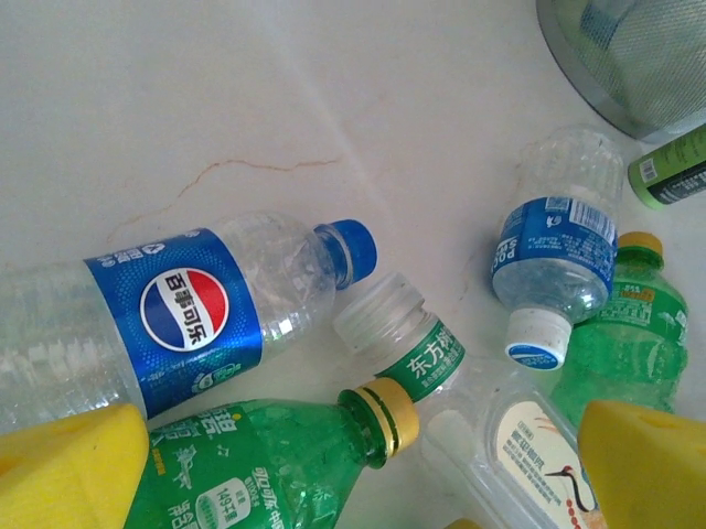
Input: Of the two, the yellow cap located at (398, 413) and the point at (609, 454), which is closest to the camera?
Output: The point at (609, 454).
